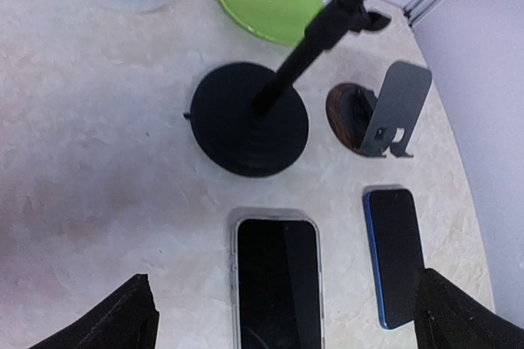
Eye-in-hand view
Question: Tell me which way the small grey phone stand at pixel (404, 87) should move sideways to be centred in the frame.
Answer: Left

Question: relative to the tall black stand at pixel (248, 117), is the small grey phone stand at pixel (404, 87) left or right in the picture?
Answer: Right

Question: Does pushing the gripper 9.4 cm ahead make its fingertips overshoot the small grey phone stand at pixel (404, 87)?
Answer: No

